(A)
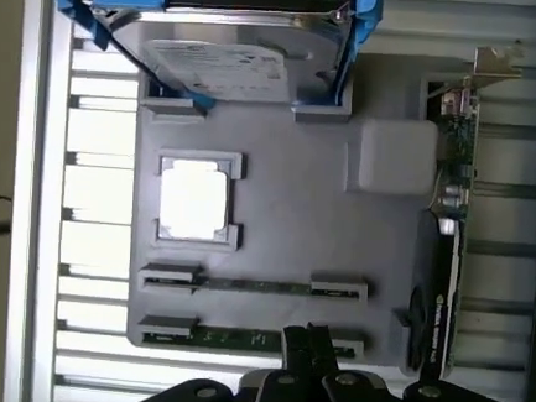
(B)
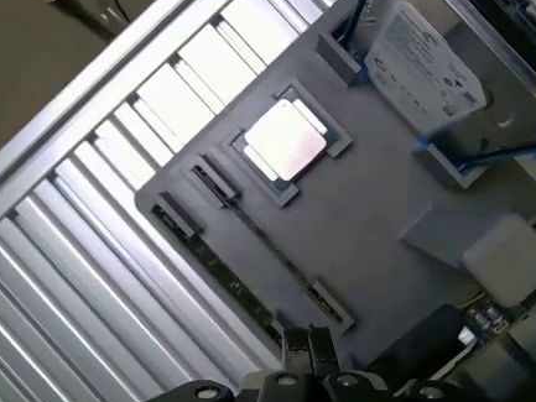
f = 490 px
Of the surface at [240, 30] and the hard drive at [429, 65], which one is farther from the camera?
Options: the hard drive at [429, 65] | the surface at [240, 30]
the surface at [240, 30]
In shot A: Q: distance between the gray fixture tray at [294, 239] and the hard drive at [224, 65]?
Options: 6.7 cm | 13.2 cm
13.2 cm
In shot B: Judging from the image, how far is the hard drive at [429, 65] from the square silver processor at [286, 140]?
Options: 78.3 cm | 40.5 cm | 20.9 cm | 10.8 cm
10.8 cm
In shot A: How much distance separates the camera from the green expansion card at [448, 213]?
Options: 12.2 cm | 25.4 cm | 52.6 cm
25.4 cm
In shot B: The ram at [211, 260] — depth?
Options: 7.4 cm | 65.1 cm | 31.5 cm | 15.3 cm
31.5 cm
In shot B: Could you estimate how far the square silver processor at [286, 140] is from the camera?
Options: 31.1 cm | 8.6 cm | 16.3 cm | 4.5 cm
31.1 cm
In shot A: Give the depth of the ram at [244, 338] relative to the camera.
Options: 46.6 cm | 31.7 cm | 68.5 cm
31.7 cm
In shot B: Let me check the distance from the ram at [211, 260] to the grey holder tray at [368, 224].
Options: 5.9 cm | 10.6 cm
10.6 cm
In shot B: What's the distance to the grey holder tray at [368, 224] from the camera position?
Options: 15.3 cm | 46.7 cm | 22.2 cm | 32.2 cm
32.2 cm
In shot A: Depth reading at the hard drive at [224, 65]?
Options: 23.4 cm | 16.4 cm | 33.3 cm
23.4 cm
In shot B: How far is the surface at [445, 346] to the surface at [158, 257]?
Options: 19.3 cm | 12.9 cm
19.3 cm
